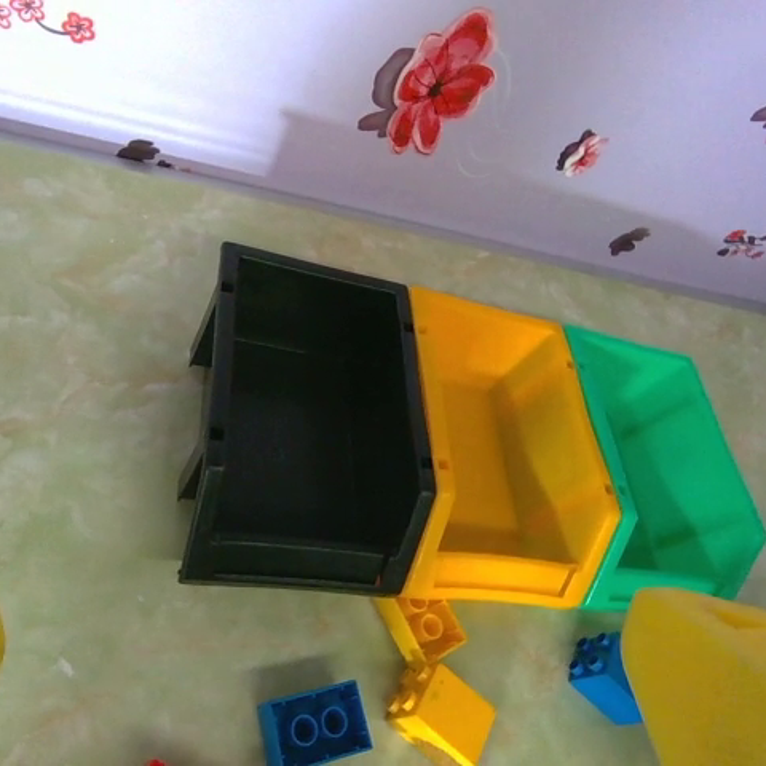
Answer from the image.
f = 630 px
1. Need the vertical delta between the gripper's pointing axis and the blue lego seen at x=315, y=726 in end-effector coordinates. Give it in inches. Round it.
down by 8 in
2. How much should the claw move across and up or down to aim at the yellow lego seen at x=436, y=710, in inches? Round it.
right by 2 in, down by 9 in
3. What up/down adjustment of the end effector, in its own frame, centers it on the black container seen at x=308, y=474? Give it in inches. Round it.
down by 7 in
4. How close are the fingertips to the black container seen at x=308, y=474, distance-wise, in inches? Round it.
12 in
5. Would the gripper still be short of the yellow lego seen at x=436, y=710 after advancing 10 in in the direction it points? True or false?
false
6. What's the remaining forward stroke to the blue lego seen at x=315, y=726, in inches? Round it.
4 in
